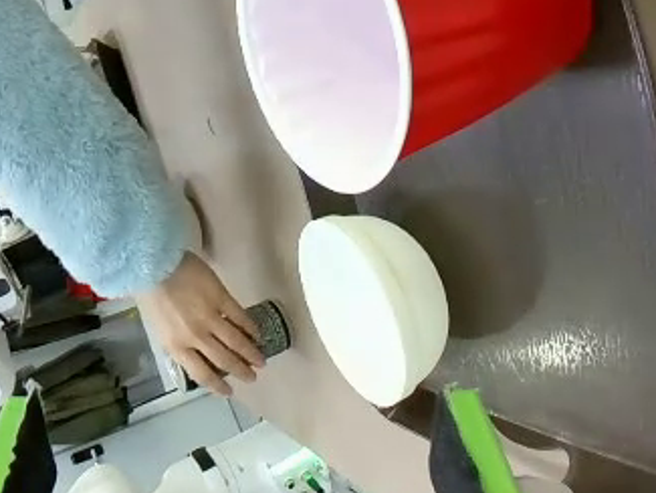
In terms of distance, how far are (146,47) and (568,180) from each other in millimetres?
598

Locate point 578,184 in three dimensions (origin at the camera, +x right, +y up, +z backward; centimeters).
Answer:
(10.5, 2.4, -29.5)

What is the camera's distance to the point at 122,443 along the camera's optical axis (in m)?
4.702

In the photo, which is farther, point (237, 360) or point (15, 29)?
point (237, 360)

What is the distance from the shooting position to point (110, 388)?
444.6cm

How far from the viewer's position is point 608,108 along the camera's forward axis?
264 millimetres

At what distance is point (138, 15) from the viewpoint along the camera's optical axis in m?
0.763

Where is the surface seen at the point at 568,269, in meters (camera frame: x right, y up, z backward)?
(0.108, -0.011, -0.317)

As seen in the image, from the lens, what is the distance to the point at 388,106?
0.245 metres

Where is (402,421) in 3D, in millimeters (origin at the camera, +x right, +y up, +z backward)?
(51, -115, -475)

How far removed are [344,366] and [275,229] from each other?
21.5cm

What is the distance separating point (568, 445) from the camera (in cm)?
35.7

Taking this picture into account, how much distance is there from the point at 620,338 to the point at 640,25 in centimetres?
13.3

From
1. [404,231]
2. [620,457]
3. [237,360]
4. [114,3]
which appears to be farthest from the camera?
[114,3]

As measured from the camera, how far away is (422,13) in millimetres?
190

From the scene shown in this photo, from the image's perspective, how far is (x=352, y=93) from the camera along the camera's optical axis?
25.5 centimetres

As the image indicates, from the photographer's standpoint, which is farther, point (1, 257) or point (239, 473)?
point (239, 473)

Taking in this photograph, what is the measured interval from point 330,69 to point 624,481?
0.231m

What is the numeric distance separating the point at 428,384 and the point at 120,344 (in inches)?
178.94

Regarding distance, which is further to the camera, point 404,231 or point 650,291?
point 404,231

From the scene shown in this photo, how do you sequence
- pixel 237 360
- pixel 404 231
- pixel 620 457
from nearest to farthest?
pixel 620 457 < pixel 404 231 < pixel 237 360

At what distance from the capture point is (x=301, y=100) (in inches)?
10.24

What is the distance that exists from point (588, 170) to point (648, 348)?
78 millimetres
